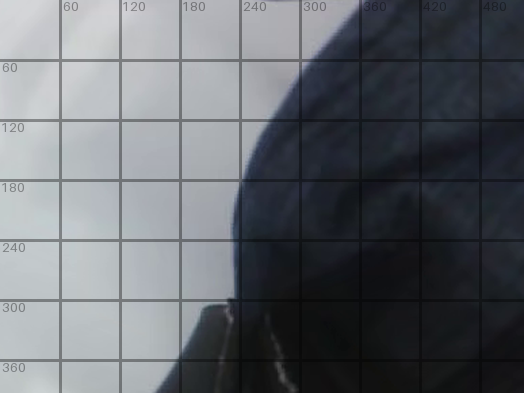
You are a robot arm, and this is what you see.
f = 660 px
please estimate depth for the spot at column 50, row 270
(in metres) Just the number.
0.227
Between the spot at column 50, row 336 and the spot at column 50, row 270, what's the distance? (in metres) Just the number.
0.024
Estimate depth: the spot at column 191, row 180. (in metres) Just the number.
0.243
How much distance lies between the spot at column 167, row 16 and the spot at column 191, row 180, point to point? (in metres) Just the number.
0.084
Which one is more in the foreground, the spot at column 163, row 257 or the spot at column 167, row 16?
spot at column 163, row 257
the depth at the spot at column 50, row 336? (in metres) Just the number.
0.215
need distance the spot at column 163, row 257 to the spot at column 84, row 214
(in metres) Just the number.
0.035
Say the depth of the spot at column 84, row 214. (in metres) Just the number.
0.240
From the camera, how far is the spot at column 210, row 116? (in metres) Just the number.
0.256
